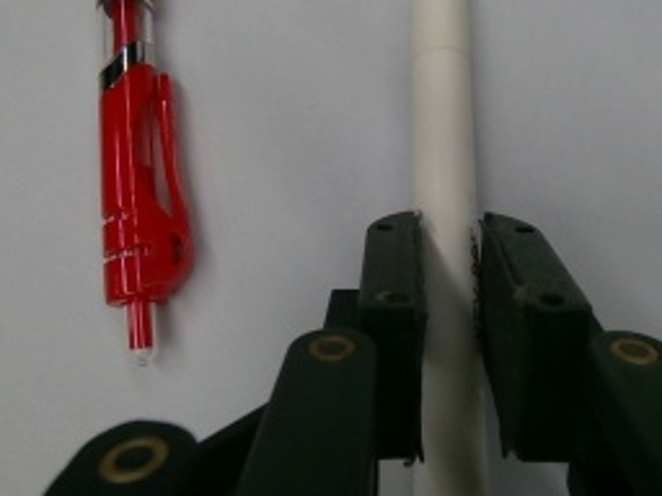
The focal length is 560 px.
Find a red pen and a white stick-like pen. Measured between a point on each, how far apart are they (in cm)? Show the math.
Red pen: at (148, 228), depth ~ 11.1 cm
White stick-like pen: at (451, 474), depth ~ 8.3 cm
Offset across the image ~ 6.7 cm
Depth offset = 11.1 - 8.3 = 2.8 cm
Total distance = sqrt(offset across the image**2 + depth offset**2) = sqrt(6.7**2 + 2.8**2) = 7.3 cm
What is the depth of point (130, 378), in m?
0.111
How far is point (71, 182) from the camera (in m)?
0.123
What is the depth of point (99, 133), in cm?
12.6
